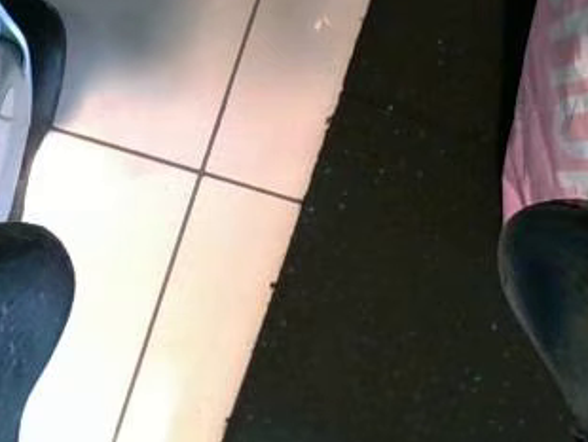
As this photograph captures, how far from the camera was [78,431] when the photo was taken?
2.001 ft

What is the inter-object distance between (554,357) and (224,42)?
0.498 meters

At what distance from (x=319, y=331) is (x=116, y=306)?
16.3 cm

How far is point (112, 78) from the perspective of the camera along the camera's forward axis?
0.558 m

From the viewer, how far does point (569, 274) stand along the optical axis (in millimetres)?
92

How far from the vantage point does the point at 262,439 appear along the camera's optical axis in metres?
0.630

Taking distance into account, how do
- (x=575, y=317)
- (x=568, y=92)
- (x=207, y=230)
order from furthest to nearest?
(x=207, y=230)
(x=568, y=92)
(x=575, y=317)

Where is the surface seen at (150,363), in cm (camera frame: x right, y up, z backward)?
(-11.6, -11.3, -61.2)

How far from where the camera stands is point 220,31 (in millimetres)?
561

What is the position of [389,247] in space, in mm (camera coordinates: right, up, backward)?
(75, -19, -617)

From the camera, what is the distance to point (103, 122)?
1.856 ft

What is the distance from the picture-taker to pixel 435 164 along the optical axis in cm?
60.8

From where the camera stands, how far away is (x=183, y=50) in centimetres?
56.0

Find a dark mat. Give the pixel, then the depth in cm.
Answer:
(378, 353), 63.1 cm

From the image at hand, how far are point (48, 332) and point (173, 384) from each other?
1.771 feet

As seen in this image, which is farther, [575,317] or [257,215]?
[257,215]

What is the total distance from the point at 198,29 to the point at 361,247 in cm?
21.3

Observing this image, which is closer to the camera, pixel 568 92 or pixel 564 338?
pixel 564 338
